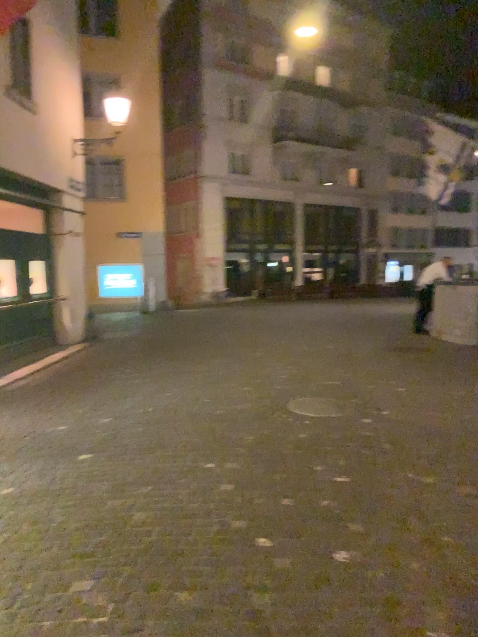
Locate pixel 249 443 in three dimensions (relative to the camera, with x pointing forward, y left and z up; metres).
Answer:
(4.49, -0.09, -1.12)

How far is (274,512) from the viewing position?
10.7 ft

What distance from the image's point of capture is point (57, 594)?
8.21 feet

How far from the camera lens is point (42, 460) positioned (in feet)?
14.1

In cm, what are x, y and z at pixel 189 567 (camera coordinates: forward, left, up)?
(269, 25, -130)

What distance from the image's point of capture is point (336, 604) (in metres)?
2.42

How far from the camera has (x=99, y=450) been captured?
174 inches

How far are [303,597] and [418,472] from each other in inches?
69.6

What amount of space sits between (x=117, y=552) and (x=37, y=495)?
3.60 feet

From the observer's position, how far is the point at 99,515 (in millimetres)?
3295

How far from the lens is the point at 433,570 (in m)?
2.70

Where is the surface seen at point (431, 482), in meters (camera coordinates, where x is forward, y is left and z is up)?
(3.73, -1.36, -1.21)

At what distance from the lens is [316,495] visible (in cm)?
353

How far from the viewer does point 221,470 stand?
12.9 ft
